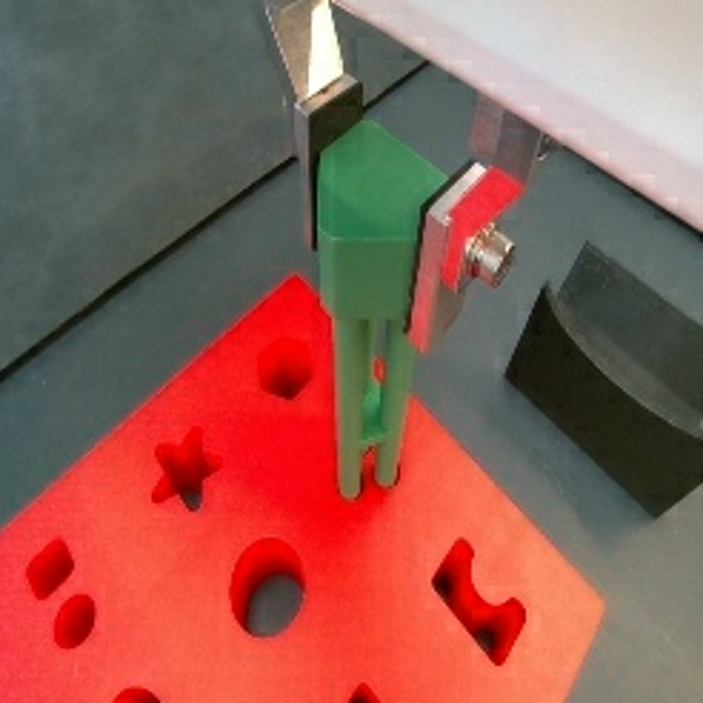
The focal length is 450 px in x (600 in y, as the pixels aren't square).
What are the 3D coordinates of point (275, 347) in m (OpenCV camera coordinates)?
(-0.047, -0.002, 0.279)

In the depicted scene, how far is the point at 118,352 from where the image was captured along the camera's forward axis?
325 mm

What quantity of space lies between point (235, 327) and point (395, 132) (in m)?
0.267

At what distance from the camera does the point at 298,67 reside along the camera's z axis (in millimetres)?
125

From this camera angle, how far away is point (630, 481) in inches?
11.29

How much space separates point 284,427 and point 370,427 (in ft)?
0.225

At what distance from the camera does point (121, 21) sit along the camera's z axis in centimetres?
33.5

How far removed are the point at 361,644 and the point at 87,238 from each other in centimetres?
29.1

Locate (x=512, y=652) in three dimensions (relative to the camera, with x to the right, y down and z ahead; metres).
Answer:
(0.074, 0.103, 0.202)

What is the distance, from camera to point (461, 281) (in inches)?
4.60

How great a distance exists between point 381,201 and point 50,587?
221 millimetres

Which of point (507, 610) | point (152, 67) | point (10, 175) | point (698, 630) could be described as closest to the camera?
point (507, 610)

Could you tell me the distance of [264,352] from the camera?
274 mm

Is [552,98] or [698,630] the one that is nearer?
[552,98]

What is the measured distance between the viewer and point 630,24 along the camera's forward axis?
0.061m

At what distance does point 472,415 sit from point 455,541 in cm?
10.4

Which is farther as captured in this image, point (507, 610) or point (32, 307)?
point (32, 307)

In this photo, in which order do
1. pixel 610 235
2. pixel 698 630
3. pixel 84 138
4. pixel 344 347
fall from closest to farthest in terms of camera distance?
pixel 344 347 < pixel 698 630 < pixel 84 138 < pixel 610 235

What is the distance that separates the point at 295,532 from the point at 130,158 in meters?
0.261

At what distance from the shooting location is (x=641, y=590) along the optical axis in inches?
10.42

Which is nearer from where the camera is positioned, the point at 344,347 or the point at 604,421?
the point at 344,347

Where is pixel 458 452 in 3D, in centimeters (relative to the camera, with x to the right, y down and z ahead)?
(5.9, 4.2, 24.6)

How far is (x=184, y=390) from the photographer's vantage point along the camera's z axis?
256 mm
